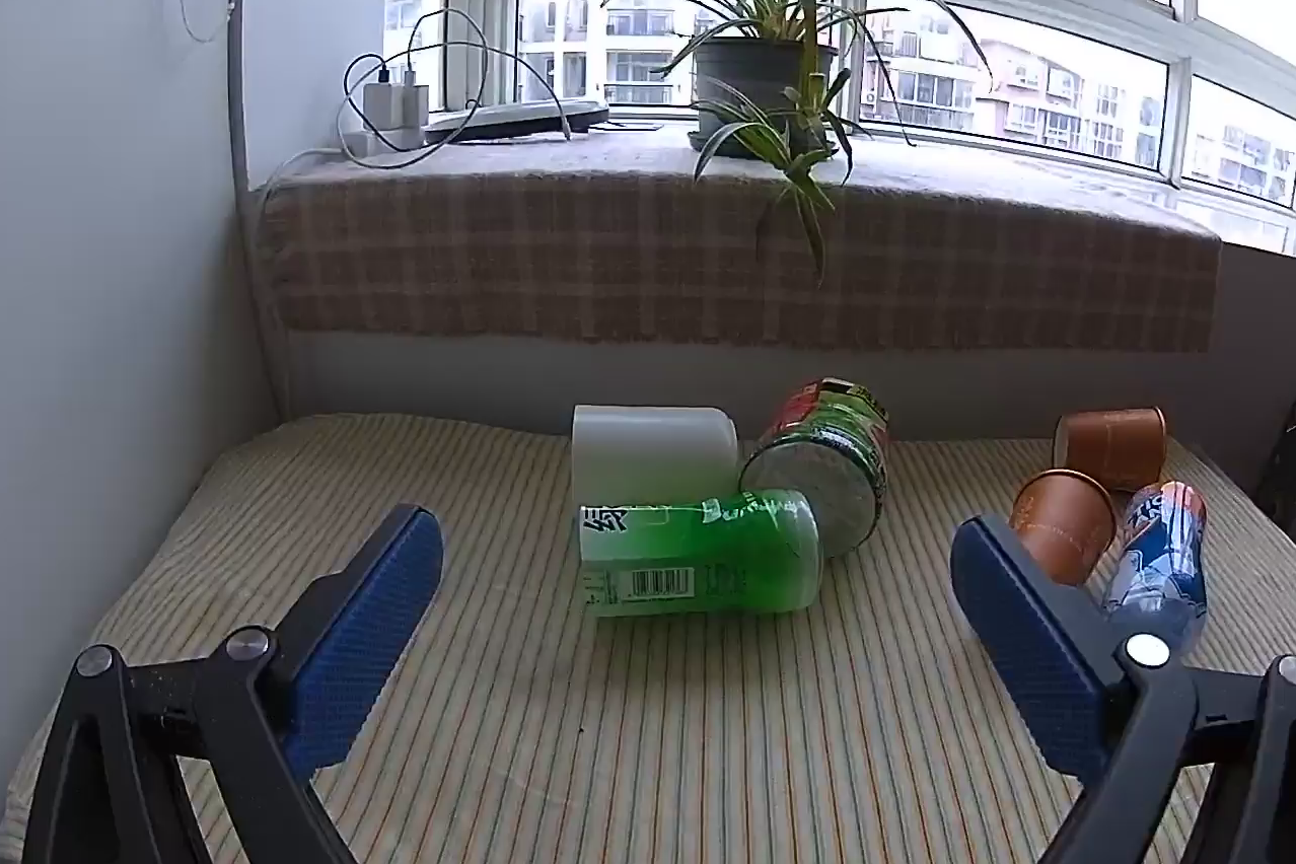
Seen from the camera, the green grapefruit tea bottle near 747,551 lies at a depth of 28 cm.
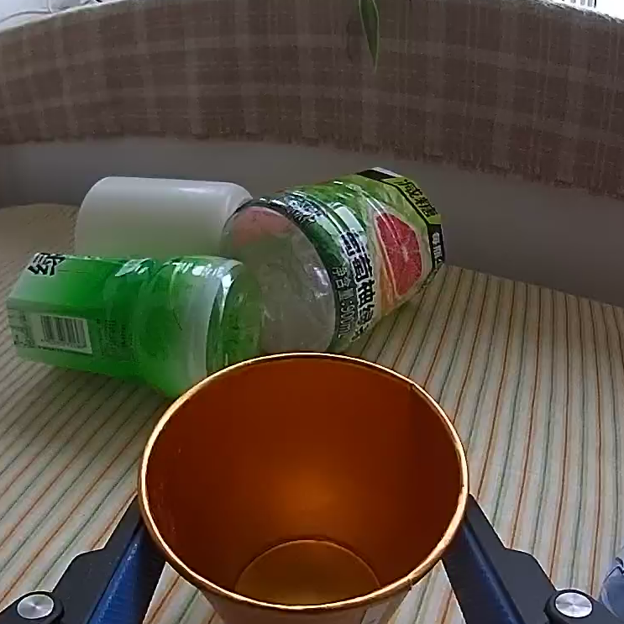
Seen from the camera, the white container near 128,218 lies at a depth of 27 cm.
